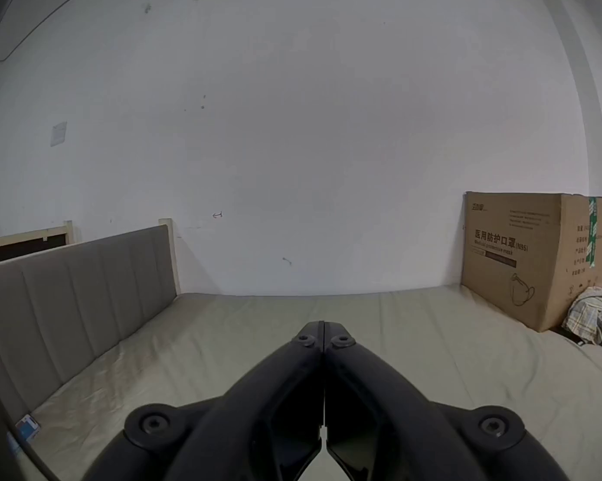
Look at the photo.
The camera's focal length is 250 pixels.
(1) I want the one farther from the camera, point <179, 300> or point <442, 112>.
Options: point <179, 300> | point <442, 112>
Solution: point <179, 300>
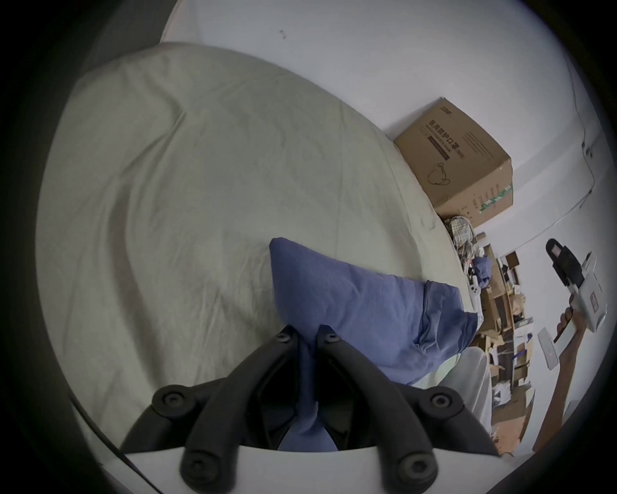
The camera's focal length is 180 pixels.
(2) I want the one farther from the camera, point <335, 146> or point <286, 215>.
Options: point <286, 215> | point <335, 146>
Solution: point <335, 146>
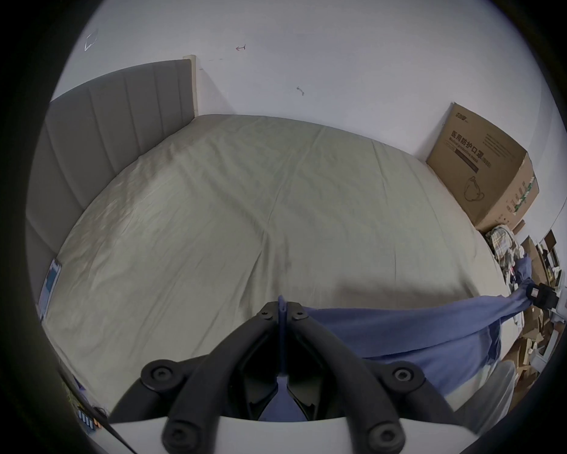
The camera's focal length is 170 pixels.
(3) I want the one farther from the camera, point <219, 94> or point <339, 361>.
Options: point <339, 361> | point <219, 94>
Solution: point <219, 94>
